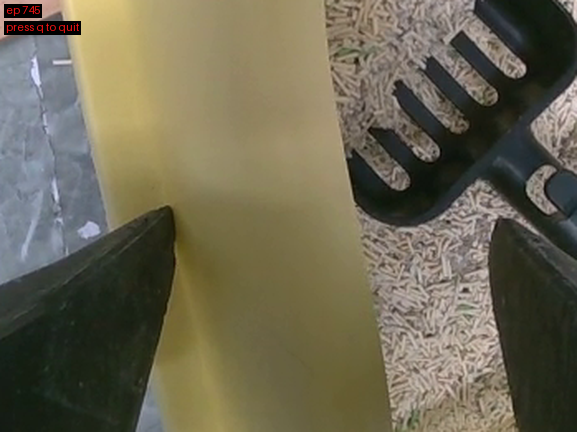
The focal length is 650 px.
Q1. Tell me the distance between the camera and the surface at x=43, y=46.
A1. That's 21.6 centimetres.

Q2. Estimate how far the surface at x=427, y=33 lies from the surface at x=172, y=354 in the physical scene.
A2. I'd say 15.2 centimetres.

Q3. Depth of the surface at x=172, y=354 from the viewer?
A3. It's 14.9 centimetres away.

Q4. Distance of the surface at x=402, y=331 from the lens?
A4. Roughly 27.4 centimetres.

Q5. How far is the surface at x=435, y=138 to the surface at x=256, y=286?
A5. About 13.9 centimetres apart.

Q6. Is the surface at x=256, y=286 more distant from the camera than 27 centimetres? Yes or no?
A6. no

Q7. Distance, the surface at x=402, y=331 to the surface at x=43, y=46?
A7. That's roughly 17.5 centimetres.

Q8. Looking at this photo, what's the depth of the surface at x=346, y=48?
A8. Approximately 22.4 centimetres.

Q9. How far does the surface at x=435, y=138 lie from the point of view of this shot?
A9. The camera is 23.7 centimetres from the surface at x=435, y=138.

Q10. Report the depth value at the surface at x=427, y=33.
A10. 23.5 centimetres or so.

